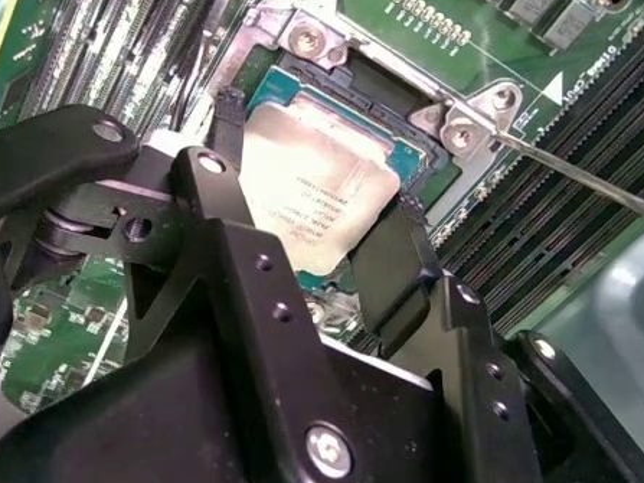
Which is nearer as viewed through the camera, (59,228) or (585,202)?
(59,228)

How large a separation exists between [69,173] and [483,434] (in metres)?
0.072

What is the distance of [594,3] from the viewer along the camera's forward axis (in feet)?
0.447

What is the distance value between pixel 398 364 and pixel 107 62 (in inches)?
3.87

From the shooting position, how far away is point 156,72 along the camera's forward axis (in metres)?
0.138

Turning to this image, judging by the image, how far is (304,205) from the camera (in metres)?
0.149

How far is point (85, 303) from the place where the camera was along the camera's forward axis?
18.2 cm

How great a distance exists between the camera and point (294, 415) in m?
0.064

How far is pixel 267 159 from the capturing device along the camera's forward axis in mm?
140

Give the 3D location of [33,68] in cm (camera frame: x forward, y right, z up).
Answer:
(12.8, -6.9, 4.1)

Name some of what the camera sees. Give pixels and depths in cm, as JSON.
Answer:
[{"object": "thin lever", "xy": [613, 191], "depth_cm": 11.4}, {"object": "socket", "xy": [359, 88], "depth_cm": 14.4}]

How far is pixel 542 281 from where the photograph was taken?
18.0cm

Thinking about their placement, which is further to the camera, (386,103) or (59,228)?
(386,103)

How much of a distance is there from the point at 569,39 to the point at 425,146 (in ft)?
0.133

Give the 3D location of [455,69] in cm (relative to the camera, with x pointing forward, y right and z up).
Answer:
(14.4, 3.3, 4.3)

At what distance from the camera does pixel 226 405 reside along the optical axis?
69 mm

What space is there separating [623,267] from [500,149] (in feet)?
0.191
